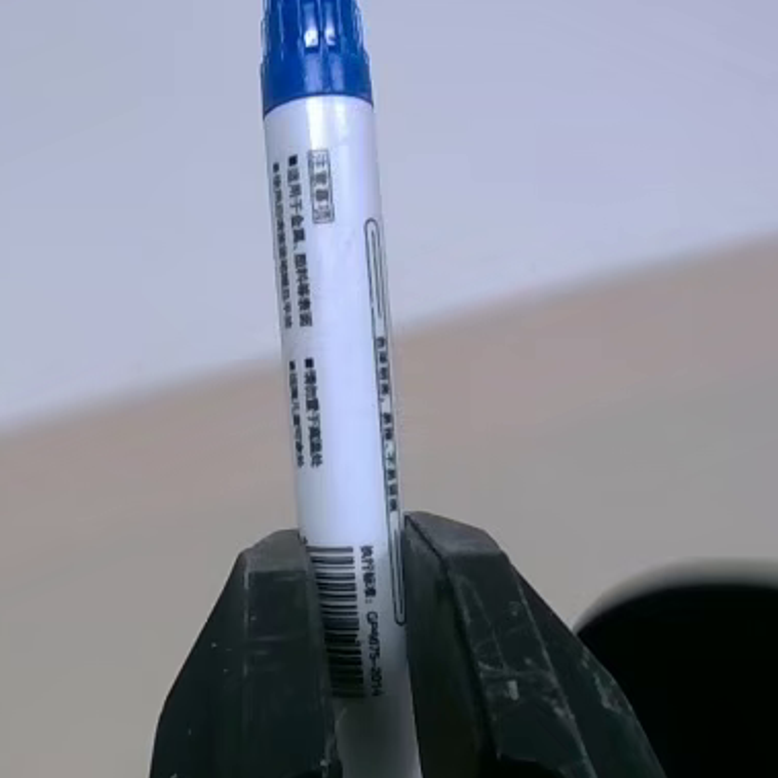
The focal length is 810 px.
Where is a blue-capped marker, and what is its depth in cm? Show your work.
Location: (325, 202)
Endpoints: (293, 434), (395, 426)
Apparent size = sqrt((395 - 293)^2 + (434 - 426)^2) = 102 px
Real size ≈ 1.2 cm
Depth = focal length * real size / apparent size = 810 * 1.2 / 102 = 9.5 cm
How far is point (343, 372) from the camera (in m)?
0.09
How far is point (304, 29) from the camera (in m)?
0.09
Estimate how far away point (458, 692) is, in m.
0.07
